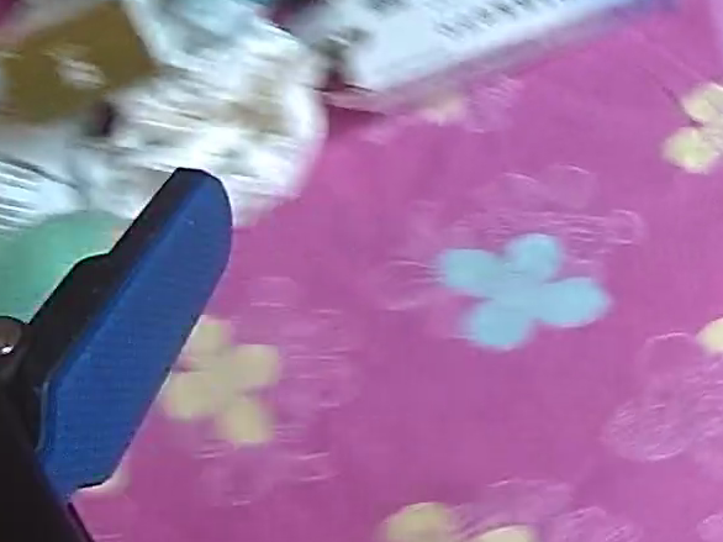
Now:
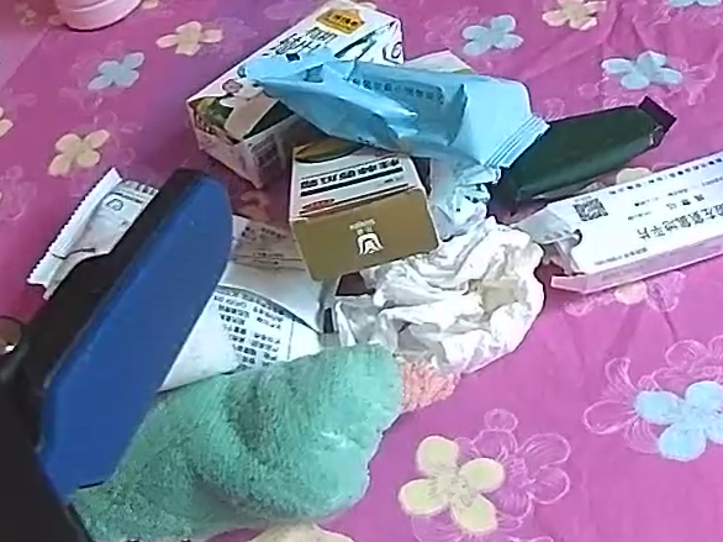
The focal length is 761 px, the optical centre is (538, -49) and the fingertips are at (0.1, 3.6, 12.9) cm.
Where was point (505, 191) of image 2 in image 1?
out of view
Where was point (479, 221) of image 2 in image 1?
[251, 26]
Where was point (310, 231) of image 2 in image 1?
[17, 67]
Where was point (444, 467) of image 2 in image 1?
[213, 355]
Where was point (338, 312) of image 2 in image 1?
[86, 161]
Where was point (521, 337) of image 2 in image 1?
[301, 177]
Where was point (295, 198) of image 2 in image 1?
[18, 27]
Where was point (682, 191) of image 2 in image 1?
out of view
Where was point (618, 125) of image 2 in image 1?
out of view
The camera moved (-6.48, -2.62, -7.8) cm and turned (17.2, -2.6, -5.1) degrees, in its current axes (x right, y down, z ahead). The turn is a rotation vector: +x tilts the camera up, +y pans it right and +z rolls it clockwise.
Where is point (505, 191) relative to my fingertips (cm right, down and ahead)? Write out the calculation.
Match in image 1: out of view, so can't triangulate
Estimated depth ≈ 32.9 cm
Right of the camera ≈ -1.5 cm
Down from the camera ≈ 10.8 cm
From the fingertips = (right, down, depth) - fingertips = (-1.5, 10.8, 32.9) - (0.1, 3.6, 12.9) = (-1.6, 7.2, 20.0) cm
Would the fingertips close on that exact spot? no
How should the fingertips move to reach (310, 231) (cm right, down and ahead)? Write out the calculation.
Match in image 1: (17, 67)
Lens distortion: too large to triangulate
Estimated depth ≈ 24.6 cm
Right of the camera ≈ -8.0 cm
Down from the camera ≈ 9.9 cm
From the fingertips = (right, down, depth) - fingertips = (-8.0, 9.9, 24.6) - (0.1, 3.6, 12.9) = (-8.1, 6.3, 11.7) cm
Would the fingertips close on that exact spot? no
